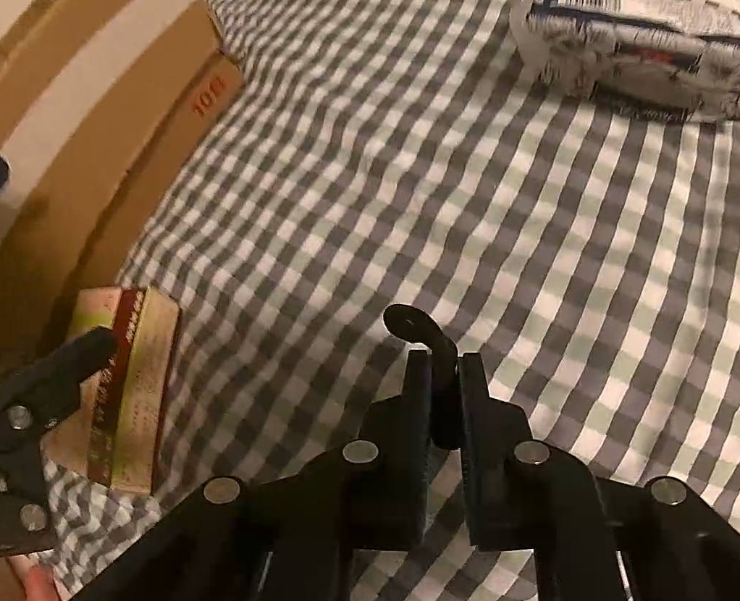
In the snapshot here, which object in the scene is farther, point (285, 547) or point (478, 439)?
point (478, 439)

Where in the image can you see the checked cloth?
[589, 271]

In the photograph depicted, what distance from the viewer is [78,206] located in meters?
0.187

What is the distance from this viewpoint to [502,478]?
0.246 ft

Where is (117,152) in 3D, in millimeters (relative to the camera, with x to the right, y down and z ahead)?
(-134, -70, 196)

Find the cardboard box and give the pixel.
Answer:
(82,104)

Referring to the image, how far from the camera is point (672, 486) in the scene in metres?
0.059

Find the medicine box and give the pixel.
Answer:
(135, 393)

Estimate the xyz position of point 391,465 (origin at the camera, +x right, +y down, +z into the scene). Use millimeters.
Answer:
(3, 31, 80)

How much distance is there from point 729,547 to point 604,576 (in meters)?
0.022

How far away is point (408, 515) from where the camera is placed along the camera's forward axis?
69 mm

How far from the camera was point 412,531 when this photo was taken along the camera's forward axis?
6.7 centimetres

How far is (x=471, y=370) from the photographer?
10.8 cm

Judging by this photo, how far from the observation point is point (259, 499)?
7.4 cm

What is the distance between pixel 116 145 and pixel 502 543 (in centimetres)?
23.3

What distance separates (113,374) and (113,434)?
0.081 ft

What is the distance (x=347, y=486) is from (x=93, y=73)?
0.218 metres

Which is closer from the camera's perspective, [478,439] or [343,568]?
[343,568]

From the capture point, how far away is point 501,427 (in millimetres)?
87
